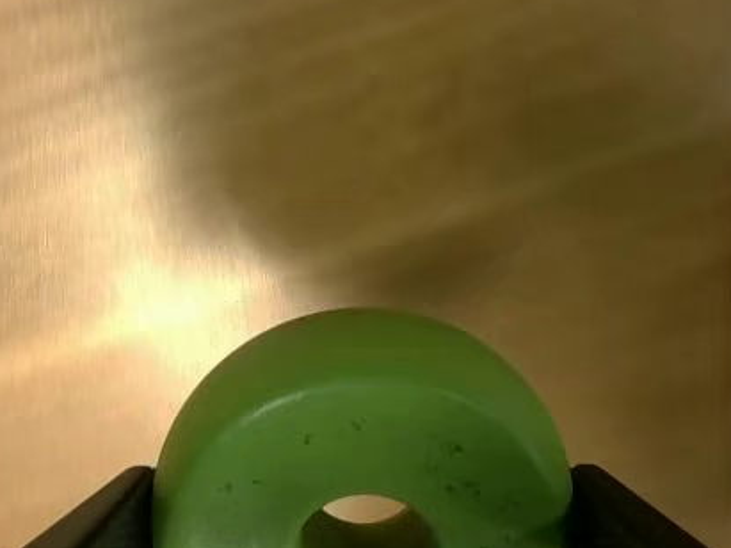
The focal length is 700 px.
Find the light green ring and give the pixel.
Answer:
(360, 435)

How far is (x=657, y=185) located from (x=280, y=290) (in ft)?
0.257

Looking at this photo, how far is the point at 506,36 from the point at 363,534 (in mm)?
87

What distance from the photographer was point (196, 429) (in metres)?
0.077

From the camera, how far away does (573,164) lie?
5.33 inches

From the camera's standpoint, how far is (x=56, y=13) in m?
0.115

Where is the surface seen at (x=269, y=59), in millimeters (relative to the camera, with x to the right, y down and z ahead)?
(-17, -38, 121)

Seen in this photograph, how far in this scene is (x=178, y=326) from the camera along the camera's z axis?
0.467 feet

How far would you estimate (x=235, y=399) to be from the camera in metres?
0.076

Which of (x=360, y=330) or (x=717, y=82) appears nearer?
(x=360, y=330)

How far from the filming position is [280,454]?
75 millimetres

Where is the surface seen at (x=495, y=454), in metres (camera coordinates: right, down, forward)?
(0.014, 0.020, 0.077)

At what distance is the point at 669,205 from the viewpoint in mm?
141

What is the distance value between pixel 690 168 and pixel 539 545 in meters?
0.090

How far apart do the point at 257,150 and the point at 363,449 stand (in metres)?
0.070

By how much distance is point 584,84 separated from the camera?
0.129 m

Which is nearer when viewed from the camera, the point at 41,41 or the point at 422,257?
the point at 41,41

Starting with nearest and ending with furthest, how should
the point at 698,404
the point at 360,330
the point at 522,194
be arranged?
the point at 360,330
the point at 522,194
the point at 698,404
